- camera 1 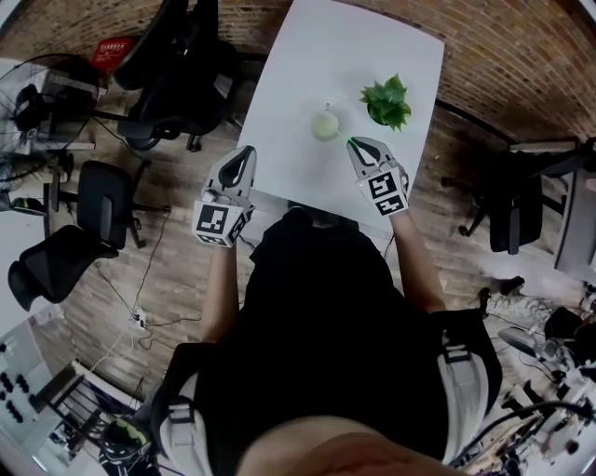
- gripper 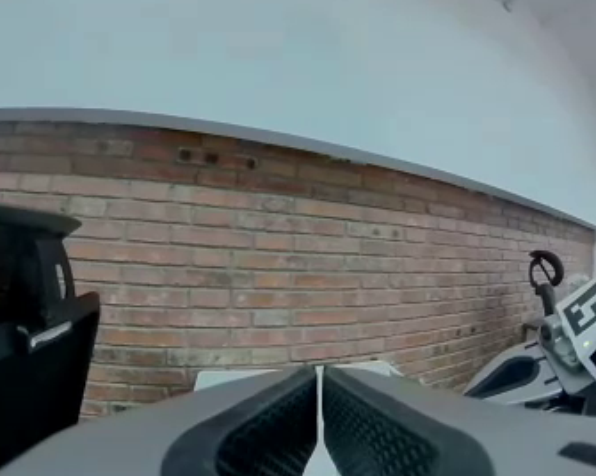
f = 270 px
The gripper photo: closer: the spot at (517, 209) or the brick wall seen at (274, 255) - the brick wall seen at (274, 255)
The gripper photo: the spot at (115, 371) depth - 0.657 meters
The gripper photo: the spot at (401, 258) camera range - 0.953 meters
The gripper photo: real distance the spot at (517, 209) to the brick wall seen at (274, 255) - 1.355 meters
